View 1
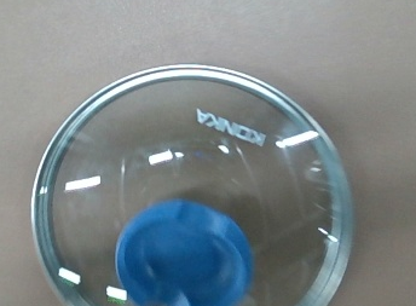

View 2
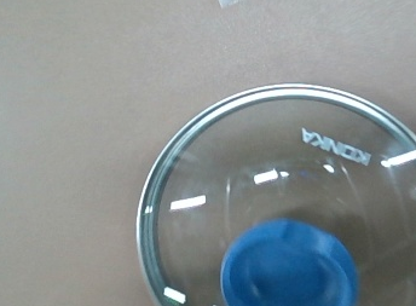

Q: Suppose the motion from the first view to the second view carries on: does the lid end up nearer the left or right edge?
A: Right.
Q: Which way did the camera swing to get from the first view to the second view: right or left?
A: Left.
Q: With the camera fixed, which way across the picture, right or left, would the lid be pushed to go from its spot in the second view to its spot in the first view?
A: Left.
